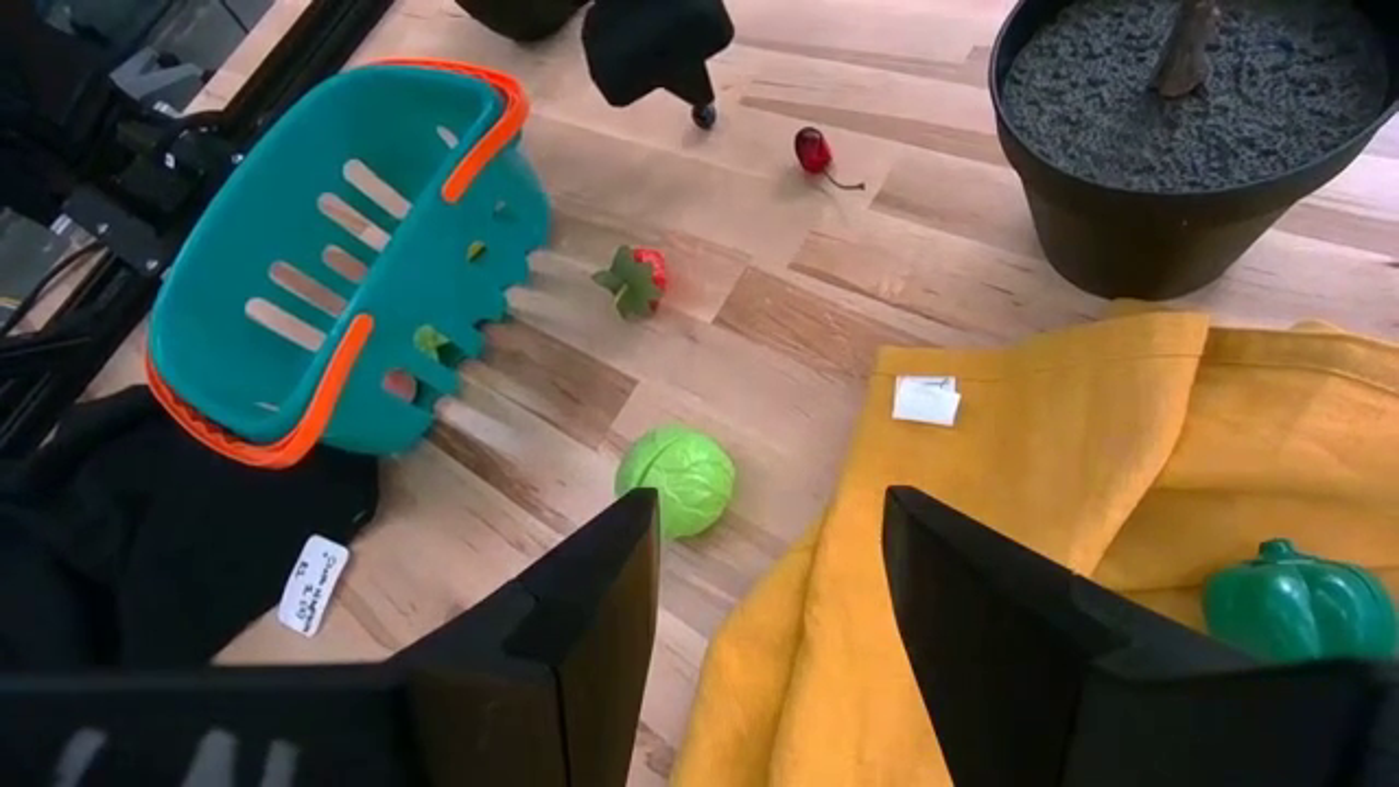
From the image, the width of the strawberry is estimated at 3 centimeters.
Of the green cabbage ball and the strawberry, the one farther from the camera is the strawberry.
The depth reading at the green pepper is 21 centimeters.
